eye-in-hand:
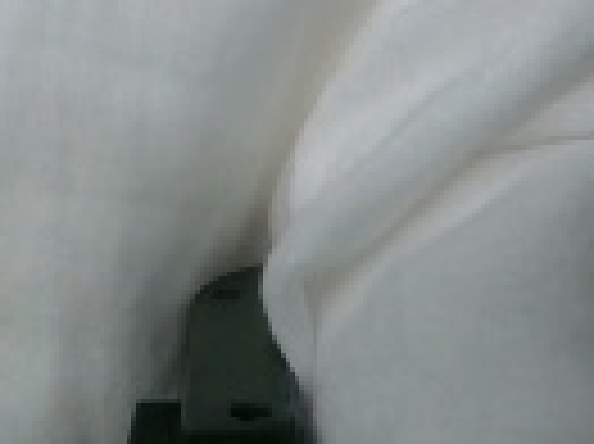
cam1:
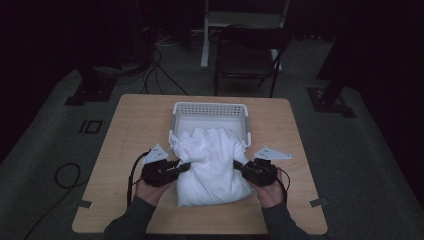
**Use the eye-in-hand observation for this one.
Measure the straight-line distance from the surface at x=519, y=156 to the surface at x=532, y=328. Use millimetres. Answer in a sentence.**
The Euclidean distance from the surface at x=519, y=156 to the surface at x=532, y=328 measures 13 millimeters.

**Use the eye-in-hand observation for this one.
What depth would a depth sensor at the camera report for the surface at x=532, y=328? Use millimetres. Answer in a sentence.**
Judging by eye, the surface at x=532, y=328 is 71 millimeters from the camera.

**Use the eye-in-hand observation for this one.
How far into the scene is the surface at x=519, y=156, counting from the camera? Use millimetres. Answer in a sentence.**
The estimated depth of the surface at x=519, y=156 from the camera is 76 millimeters.

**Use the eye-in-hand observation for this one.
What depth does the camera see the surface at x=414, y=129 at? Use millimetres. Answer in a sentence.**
The distance from the camera to the surface at x=414, y=129 is 78 millimeters.

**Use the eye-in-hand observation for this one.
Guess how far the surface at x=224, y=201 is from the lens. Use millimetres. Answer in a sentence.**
The distance from the camera to the surface at x=224, y=201 is 92 millimeters.

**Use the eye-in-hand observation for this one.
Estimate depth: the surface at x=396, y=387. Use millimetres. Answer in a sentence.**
The distance from the camera to the surface at x=396, y=387 is 74 millimeters.

